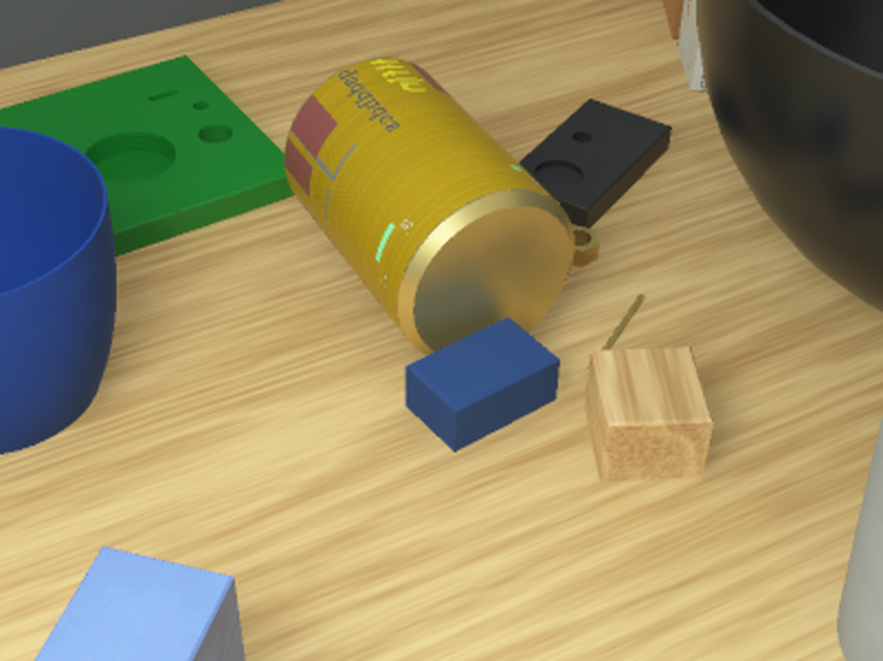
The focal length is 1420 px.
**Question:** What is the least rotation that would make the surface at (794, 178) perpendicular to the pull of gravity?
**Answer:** Approx. 73 deg.

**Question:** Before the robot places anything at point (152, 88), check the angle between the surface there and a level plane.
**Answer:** Approx. 2 deg.

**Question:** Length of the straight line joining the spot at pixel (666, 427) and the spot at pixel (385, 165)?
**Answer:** Approx. 0.141 m.

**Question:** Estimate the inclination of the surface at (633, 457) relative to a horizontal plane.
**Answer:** Approx. 90 deg.

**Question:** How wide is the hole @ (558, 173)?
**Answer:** Approx. 0.021 m.

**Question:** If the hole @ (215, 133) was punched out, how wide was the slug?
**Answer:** Approx. 0.015 m.

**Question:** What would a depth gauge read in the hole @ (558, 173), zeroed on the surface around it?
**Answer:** Approx. 0.003 m.

